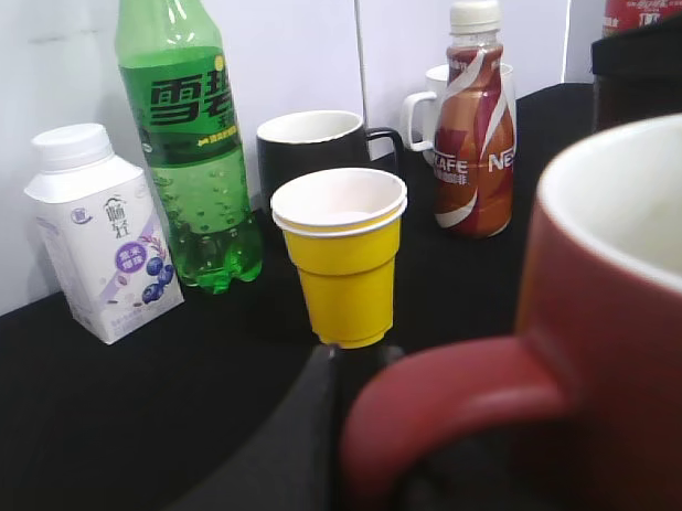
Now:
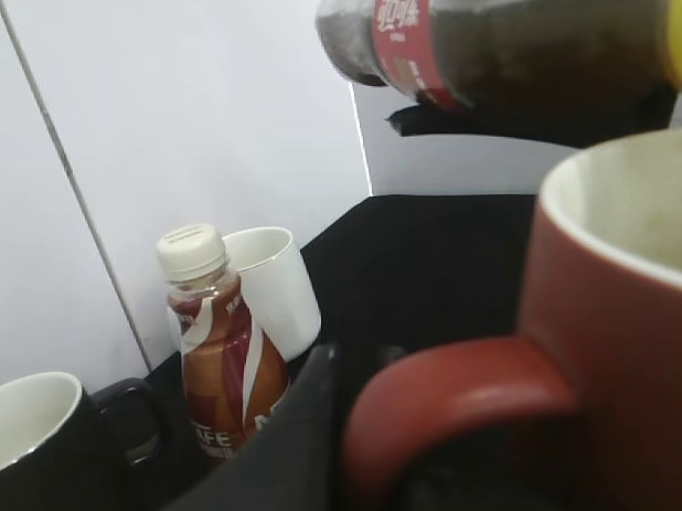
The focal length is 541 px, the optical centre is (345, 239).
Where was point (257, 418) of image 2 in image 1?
[491, 156]
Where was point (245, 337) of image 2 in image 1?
[496, 94]
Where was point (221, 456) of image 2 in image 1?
[455, 182]
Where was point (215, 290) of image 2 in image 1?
[487, 47]
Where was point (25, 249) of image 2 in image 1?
[316, 30]
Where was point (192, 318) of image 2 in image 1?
[465, 65]
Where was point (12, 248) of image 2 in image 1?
[309, 26]
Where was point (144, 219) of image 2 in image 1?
[390, 35]
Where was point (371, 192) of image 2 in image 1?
[563, 77]
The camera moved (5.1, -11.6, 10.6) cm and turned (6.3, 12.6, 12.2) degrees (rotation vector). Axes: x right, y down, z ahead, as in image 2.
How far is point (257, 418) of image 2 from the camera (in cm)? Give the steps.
Match in image 1: (491, 156)
Lens distortion: small
With the camera's turn undone = (491, 156) rotated by (-6.3, -12.6, -12.2) degrees = (355, 202)
Parallax in y = 202 − 418 = -216 px
Pixels from centre = 202 − 239 = -37 px
Depth = (focal length × move down − pixels from centre × move ahead) / parallax = (541 × (-11.6) − (-37) × 10.6) / (-216) = (-6275.6 − (-392.2)) / (-216) = -5883.4 / (-216) = 27.2 cm
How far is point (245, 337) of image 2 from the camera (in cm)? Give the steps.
Match in image 1: (496, 94)
Lens distortion: small
With the camera's turn undone = (496, 94) rotated by (-6.3, -12.6, -12.2) degrees = (346, 145)
Parallax in y = 145 − 337 = -192 px
Pixels from centre = 145 − 239 = -94 px
Depth = (focal length × move down − pixels from centre × move ahead) / parallax = (541 × (-11.6) − (-94) × 10.6) / (-192) = (-6275.6 − (-996.4)) / (-192) = -5279.2 / (-192) = 27.5 cm
